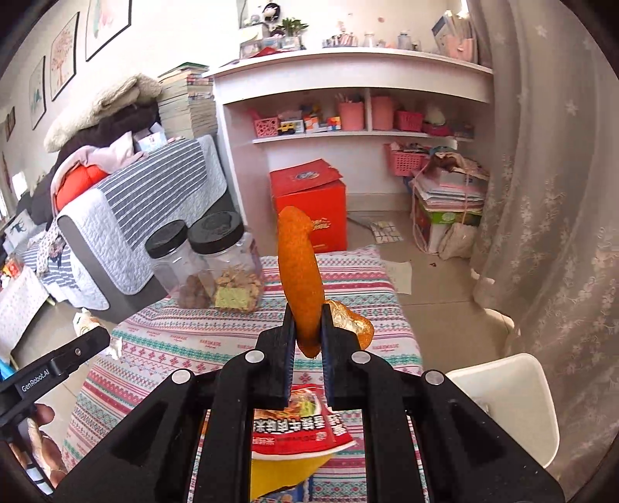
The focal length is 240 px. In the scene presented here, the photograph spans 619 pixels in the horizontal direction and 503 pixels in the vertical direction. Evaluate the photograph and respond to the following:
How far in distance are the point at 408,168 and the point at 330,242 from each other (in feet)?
1.515

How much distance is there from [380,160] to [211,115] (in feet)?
2.731

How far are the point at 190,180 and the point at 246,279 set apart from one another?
2.019ft

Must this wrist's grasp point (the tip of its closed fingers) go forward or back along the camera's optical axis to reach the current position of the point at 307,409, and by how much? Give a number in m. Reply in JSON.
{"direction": "forward", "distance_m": 0.084}

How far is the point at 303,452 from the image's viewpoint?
170 mm

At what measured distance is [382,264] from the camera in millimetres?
494

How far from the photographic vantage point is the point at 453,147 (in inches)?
36.97

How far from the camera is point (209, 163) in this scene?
0.909m

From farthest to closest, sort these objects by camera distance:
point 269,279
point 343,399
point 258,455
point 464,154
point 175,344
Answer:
1. point 464,154
2. point 269,279
3. point 175,344
4. point 258,455
5. point 343,399

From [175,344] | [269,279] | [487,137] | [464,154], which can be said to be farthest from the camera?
[464,154]

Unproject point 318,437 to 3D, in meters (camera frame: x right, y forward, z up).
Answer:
(0.009, 0.187, -0.186)

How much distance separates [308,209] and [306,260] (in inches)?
29.49

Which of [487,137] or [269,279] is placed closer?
[269,279]

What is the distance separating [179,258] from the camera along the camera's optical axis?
361 mm

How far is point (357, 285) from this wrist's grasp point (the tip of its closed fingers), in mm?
325

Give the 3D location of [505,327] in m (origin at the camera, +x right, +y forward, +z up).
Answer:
(0.627, 0.547, -0.239)

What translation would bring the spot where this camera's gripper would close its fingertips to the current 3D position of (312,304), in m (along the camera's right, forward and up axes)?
(0.000, -0.026, 0.014)

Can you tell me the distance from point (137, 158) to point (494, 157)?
111.1 centimetres

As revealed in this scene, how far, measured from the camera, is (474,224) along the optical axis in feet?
2.373

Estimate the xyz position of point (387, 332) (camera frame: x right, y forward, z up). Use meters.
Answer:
(0.122, 0.351, -0.126)

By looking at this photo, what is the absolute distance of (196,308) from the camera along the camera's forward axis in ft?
1.403

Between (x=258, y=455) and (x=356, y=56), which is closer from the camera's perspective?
(x=258, y=455)

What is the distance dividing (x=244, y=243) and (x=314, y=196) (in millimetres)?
494

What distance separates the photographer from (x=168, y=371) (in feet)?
1.027

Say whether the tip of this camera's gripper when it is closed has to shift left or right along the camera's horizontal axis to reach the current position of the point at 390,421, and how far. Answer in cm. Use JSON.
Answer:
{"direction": "right", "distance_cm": 1.9}

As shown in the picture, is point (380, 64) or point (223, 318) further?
point (380, 64)

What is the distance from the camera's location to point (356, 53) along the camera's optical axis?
456mm
